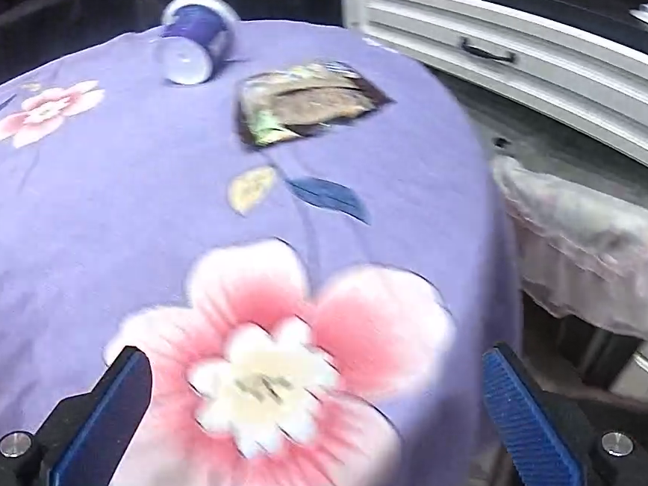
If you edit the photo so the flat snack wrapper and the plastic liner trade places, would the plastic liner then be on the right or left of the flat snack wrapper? left
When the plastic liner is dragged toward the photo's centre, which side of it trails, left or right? right
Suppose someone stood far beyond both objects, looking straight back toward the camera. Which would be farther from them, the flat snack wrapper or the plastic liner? the flat snack wrapper
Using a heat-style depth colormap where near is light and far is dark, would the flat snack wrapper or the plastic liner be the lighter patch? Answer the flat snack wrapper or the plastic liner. the flat snack wrapper
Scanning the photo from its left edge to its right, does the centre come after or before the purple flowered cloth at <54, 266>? after
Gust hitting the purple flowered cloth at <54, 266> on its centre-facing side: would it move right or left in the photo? left
